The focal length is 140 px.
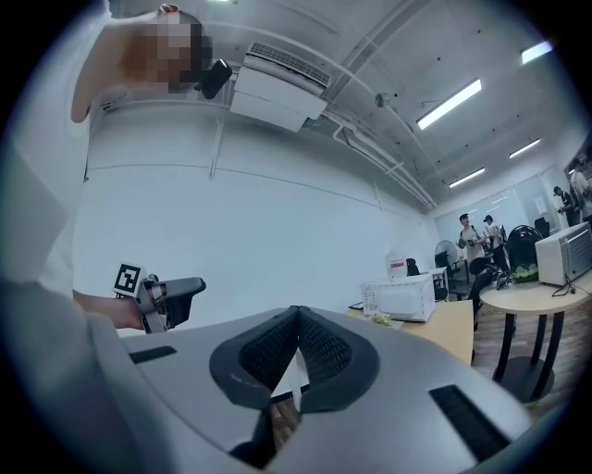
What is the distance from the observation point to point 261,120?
61.26 inches

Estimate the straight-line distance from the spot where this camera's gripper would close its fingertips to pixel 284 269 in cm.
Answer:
109.8

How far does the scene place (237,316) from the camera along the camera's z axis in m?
0.897

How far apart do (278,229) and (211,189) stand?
27.14 inches

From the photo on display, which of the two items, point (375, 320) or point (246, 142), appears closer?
point (375, 320)

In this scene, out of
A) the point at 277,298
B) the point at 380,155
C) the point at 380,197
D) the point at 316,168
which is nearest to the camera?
the point at 277,298

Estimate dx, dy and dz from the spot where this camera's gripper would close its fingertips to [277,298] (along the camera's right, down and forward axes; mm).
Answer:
(-153, 451, 974)

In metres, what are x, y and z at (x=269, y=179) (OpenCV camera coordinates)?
(-0.285, -0.591, 1.353)

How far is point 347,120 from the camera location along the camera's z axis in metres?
1.478

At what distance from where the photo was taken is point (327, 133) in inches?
78.57

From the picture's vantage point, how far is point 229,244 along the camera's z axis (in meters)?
1.018

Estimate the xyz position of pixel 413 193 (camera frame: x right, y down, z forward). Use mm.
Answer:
(3018, -1138, 2917)

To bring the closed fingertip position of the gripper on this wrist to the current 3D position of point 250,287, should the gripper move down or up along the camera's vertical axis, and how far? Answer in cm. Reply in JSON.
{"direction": "down", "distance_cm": 33.5}

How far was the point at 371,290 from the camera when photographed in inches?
35.14

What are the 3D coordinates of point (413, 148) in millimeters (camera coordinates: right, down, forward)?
(3019, -2310, 2661)

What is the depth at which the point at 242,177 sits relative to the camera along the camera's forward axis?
1216 millimetres

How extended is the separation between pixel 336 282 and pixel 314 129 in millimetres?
2229

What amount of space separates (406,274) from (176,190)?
113.27 inches

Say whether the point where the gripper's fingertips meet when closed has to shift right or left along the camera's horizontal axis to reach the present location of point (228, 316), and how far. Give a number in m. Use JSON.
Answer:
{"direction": "left", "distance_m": 0.488}

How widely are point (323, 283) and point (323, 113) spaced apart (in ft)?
6.335

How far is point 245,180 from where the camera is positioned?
1.220m

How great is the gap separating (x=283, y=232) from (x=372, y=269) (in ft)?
4.395

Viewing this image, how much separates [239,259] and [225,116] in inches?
63.89

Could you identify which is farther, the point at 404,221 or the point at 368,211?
the point at 404,221

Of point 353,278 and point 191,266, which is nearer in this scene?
point 191,266

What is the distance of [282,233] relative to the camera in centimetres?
126.0

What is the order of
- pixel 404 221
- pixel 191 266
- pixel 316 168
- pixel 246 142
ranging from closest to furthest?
pixel 191 266 < pixel 246 142 < pixel 316 168 < pixel 404 221
